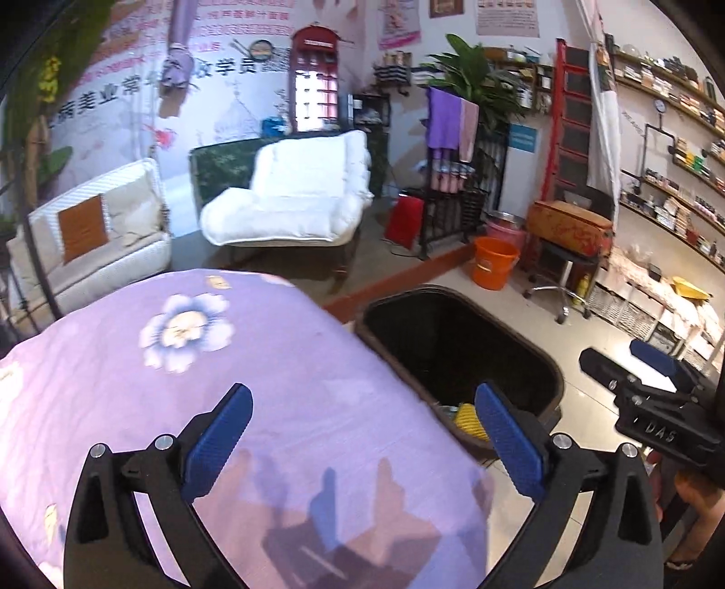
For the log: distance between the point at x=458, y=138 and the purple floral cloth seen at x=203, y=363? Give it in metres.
1.59 m
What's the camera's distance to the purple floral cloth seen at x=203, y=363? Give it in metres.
0.27 m
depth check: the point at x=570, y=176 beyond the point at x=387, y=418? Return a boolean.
true
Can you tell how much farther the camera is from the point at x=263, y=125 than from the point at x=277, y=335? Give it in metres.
1.77 m
